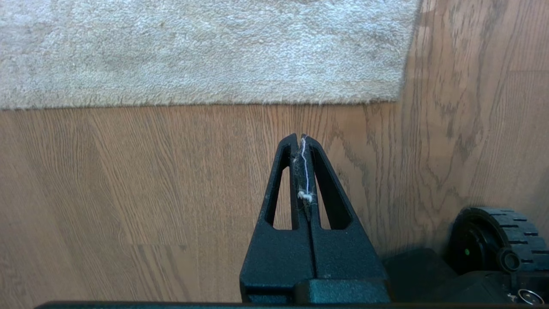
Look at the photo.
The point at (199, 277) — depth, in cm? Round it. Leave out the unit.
59
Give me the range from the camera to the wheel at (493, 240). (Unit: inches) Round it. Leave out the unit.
16
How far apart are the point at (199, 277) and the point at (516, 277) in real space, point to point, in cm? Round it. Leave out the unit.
53
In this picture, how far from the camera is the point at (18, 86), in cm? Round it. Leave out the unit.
43
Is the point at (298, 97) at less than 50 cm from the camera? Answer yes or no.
Yes
